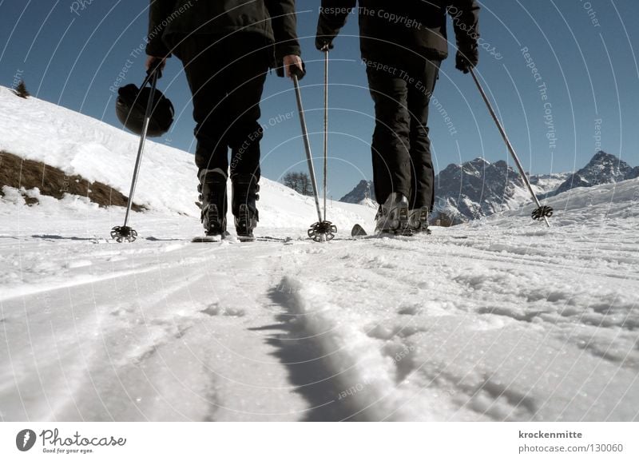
range the black helmet near (137, 109) to the ski pole shaft near (326, 123): 1.06 meters.
the ski boot near (213, 202) span across: 0.12 meters.
max dimension of the ski boot near (213, 202): 0.32 meters.
